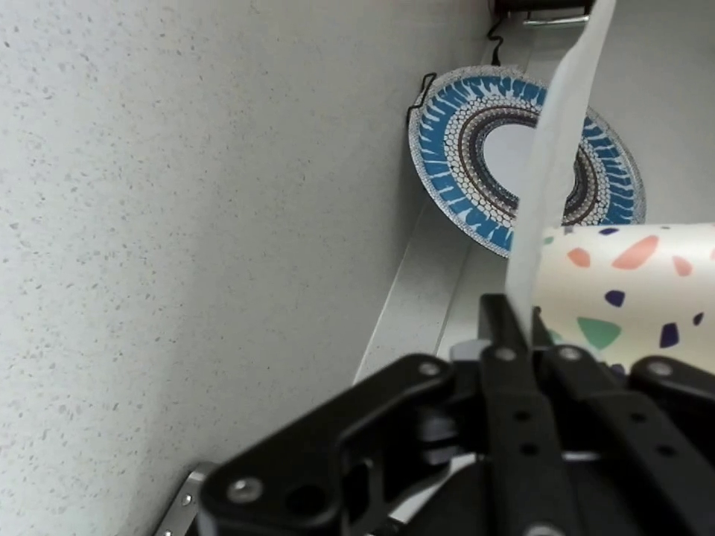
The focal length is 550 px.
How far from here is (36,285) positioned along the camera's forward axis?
348mm

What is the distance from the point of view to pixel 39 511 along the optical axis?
36.7 cm

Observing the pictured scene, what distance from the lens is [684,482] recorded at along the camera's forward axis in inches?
2.95

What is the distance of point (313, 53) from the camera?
593mm

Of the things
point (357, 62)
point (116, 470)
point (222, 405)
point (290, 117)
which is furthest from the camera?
point (357, 62)

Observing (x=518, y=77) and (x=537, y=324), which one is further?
(x=518, y=77)

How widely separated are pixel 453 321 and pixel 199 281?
1.547 ft

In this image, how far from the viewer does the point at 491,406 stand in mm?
97

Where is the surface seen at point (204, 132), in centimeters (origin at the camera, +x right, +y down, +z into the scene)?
(-12.4, -11.1, 46.0)

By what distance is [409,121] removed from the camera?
0.841 meters

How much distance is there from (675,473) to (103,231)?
1.250ft

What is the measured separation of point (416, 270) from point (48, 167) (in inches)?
24.96

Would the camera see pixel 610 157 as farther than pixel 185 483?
Yes

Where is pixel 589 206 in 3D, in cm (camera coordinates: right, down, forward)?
(37.9, -10.1, 86.4)

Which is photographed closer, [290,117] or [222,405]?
[222,405]

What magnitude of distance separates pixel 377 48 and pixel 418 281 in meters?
0.362

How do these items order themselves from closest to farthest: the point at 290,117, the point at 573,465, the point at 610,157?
the point at 573,465 → the point at 290,117 → the point at 610,157

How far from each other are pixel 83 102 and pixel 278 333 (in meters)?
0.313

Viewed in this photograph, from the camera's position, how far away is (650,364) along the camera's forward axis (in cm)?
11.6

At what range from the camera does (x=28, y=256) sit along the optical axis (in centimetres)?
34.1

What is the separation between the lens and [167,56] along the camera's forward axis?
1.367 ft

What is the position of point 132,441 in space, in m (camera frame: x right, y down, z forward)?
(-0.171, 0.133, 0.432)

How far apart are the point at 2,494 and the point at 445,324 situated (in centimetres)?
61.2
